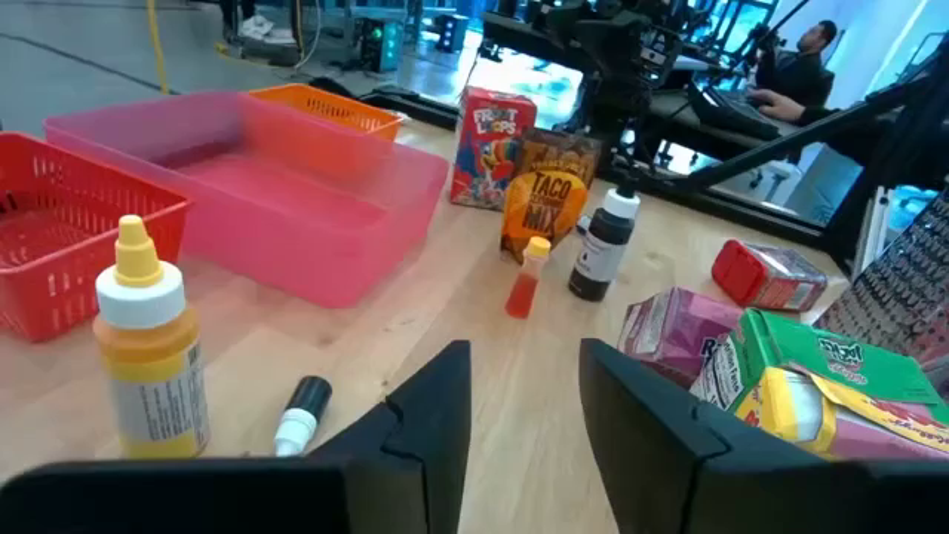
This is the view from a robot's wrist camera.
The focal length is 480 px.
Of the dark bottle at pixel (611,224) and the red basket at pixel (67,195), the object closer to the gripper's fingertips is the dark bottle.
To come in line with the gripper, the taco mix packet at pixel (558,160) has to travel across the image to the left.
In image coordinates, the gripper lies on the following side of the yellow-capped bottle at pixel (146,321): right.
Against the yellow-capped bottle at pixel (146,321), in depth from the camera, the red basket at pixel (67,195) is farther.
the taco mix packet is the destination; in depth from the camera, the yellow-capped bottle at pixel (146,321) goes farther
